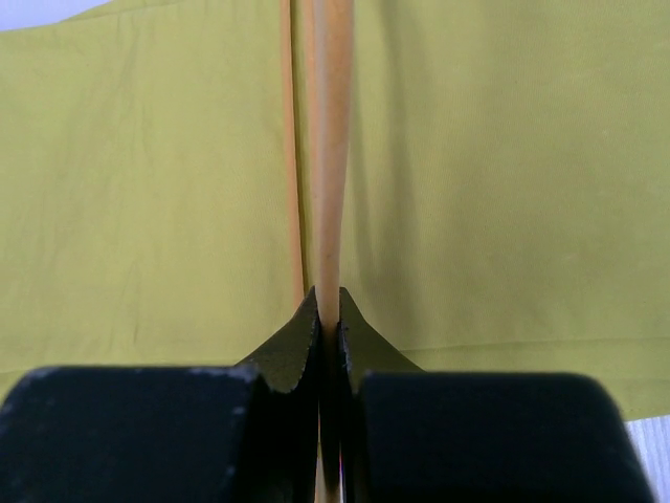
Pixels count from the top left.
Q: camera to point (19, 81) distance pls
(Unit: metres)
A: Approximately 0.270 metres.
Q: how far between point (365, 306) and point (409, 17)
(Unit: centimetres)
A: approx 13.3 centimetres
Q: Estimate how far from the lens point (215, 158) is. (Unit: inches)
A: About 8.7 inches from the camera.
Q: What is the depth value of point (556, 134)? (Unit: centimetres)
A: I'd say 16.3 centimetres.
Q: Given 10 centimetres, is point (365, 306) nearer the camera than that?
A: No
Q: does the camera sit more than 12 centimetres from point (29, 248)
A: Yes
